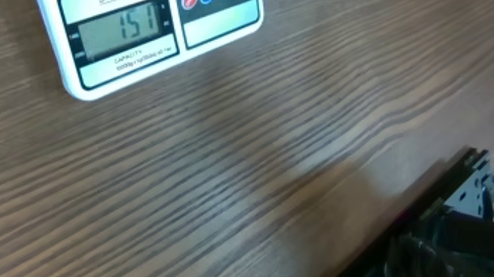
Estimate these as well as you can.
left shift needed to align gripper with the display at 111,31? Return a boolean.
True
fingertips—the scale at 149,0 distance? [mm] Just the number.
193
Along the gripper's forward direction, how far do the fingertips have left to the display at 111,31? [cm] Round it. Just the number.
17
